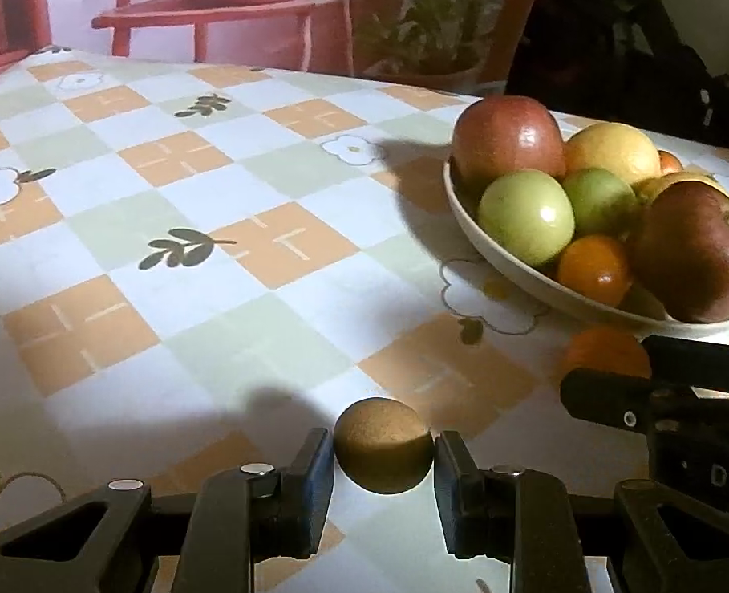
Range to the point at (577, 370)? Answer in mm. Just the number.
216

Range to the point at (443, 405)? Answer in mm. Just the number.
233

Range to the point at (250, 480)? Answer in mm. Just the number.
106

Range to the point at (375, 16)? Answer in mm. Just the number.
1012

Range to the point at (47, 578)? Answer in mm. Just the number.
64

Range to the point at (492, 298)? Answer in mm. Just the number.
285

